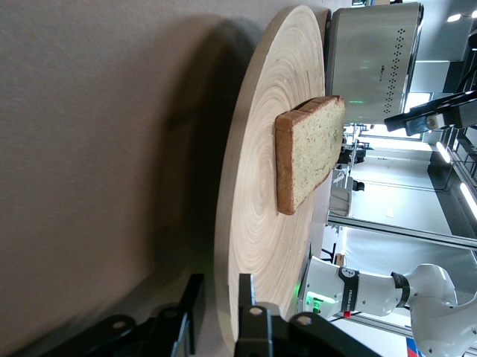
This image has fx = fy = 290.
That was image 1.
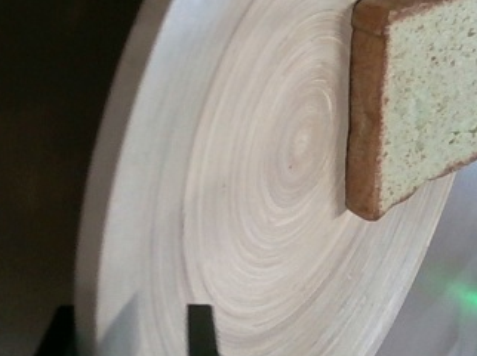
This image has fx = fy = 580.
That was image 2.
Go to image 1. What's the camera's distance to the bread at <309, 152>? About 29.7 centimetres.
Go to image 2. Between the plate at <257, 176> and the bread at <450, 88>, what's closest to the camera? The plate.
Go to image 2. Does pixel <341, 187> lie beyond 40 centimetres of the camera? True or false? False.
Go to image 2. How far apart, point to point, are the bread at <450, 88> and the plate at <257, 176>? About 12.3 centimetres.
